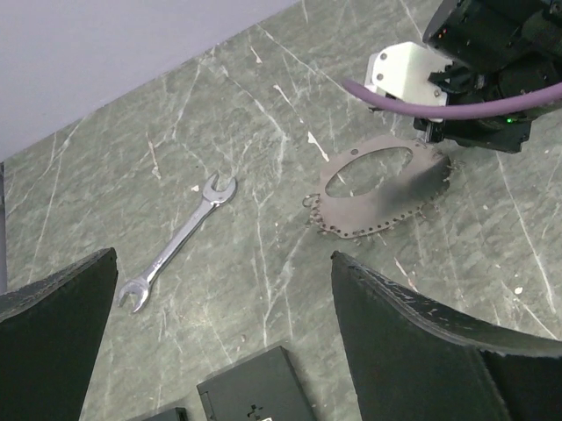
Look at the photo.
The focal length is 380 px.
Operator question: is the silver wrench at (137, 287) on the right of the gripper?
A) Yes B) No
B
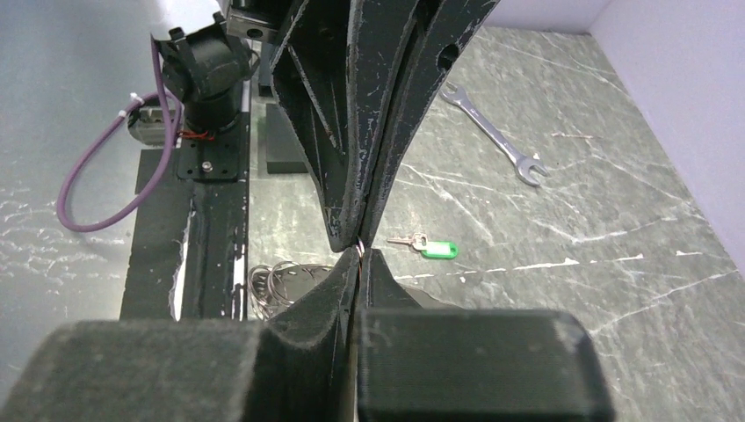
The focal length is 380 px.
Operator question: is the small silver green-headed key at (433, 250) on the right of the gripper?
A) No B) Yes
B
